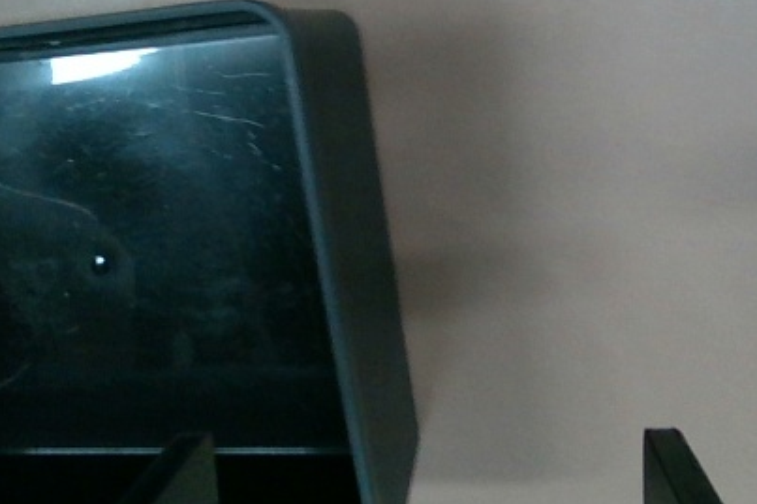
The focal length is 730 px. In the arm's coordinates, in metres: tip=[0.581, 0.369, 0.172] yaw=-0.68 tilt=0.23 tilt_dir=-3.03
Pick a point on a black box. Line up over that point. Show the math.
Black box: at (132, 249)
Spot straight below the gripper: (511, 207)
Error right in the image ~ -0.182 m
Error up in the image ~ -0.025 m
Image right, in the arm's axes = (cos(yaw), sin(yaw)) = (cos(-0.68), sin(-0.68)) = (0.778, -0.629)
Image up, in the arm's axes = (-sin(yaw), cos(yaw)) = (0.629, 0.778)
Move = error right * image right + error up * image up = -0.182 * (0.778, -0.629) + (-0.025) * (0.629, 0.778) = (-0.157, 0.095) m
Target = tip + move = (0.581, 0.369) + (-0.157, 0.095) = (0.424, 0.464) m
Distance to move = sqrt((-0.157)**2 + 0.095**2) = 0.184 m
Lined up already (within 0.02 m)? 0.184 >= 0.02, so no
